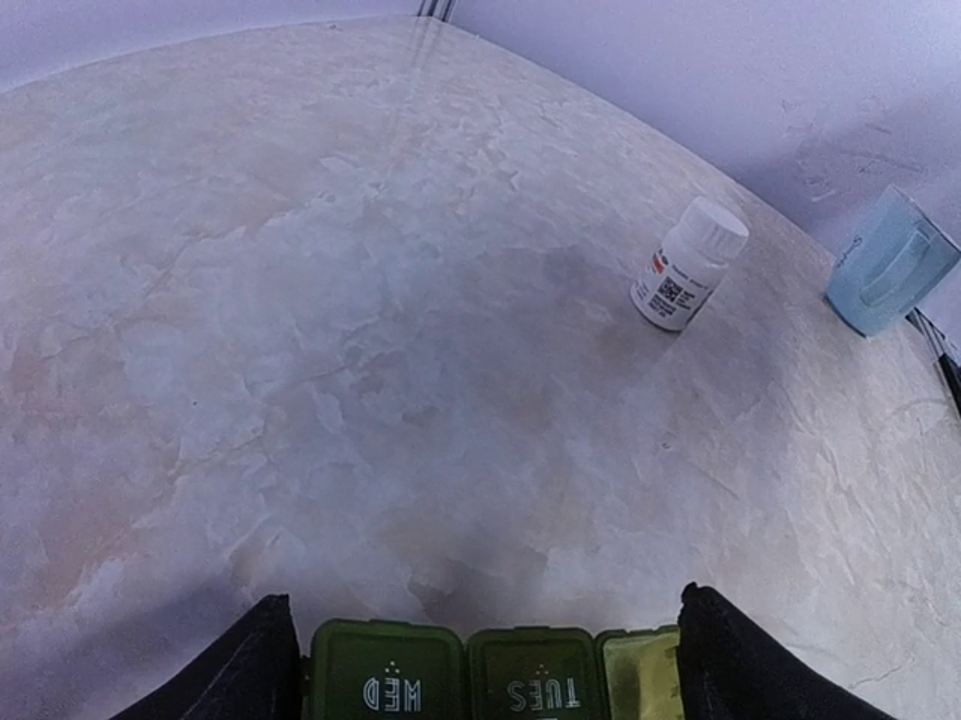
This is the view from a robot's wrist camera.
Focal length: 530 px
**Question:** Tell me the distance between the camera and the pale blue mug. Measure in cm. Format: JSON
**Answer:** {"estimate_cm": 29.5}

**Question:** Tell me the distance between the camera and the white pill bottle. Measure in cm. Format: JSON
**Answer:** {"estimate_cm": 21.3}

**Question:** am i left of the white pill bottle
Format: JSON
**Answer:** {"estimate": true}

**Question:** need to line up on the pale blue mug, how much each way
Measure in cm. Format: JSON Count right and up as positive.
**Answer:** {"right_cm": 29.9, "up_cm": 2.5}

